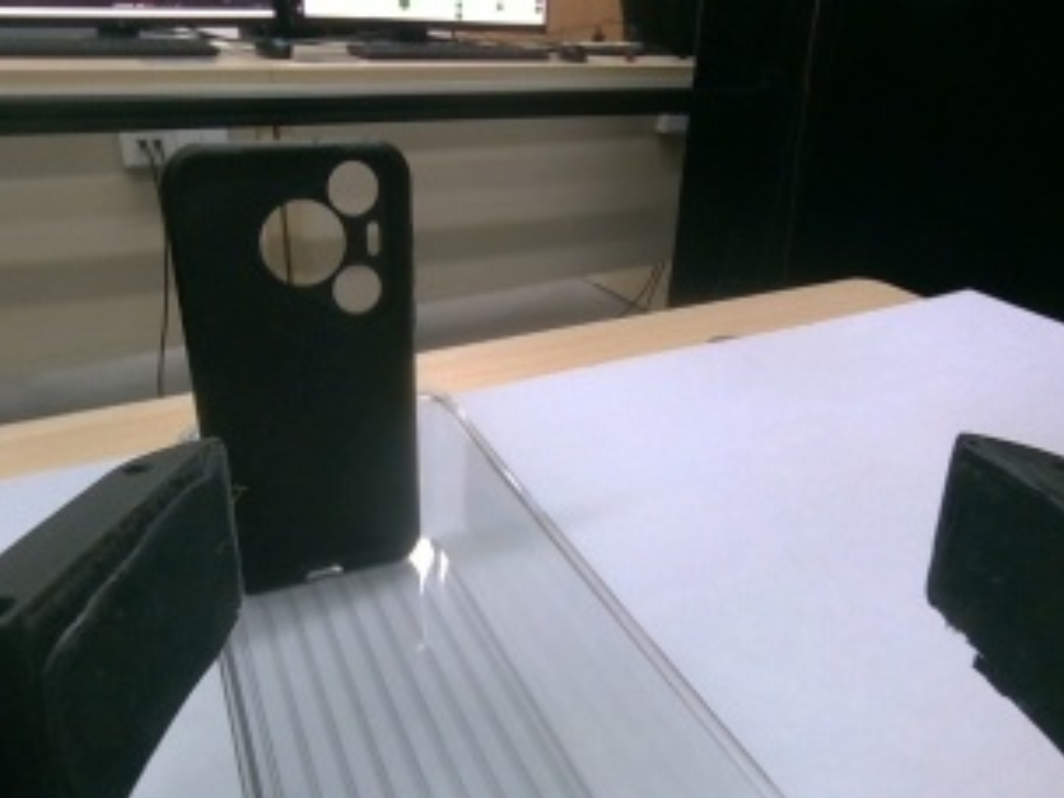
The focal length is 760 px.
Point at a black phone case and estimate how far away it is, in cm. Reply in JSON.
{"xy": [299, 344], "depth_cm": 26.6}
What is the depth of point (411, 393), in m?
0.291
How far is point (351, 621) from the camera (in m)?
0.292
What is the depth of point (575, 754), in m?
0.245
